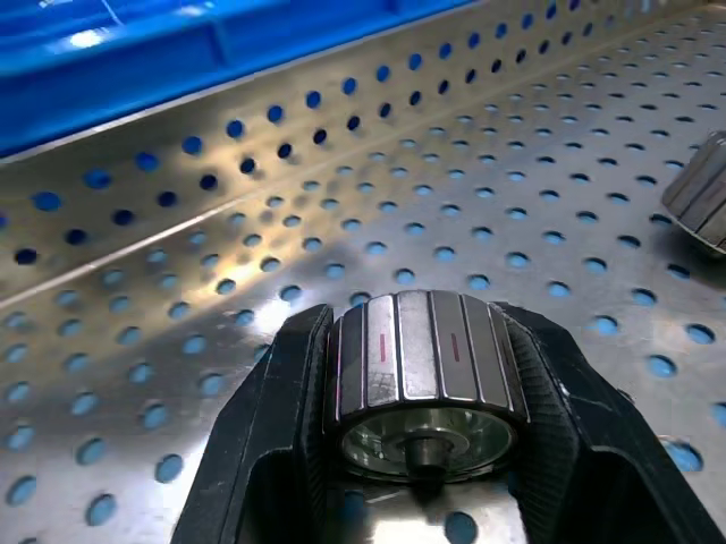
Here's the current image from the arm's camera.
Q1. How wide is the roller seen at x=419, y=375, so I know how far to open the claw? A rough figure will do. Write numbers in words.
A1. Thirty-three millimetres

